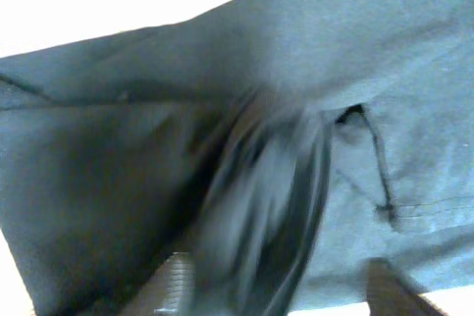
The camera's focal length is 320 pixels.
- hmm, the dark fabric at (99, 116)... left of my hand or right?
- Left.
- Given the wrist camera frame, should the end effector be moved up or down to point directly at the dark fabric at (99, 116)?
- Up.
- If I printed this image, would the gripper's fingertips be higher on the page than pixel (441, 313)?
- Yes.
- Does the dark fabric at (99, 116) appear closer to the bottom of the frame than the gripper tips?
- No.
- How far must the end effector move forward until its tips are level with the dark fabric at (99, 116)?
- About 9.1 centimetres.
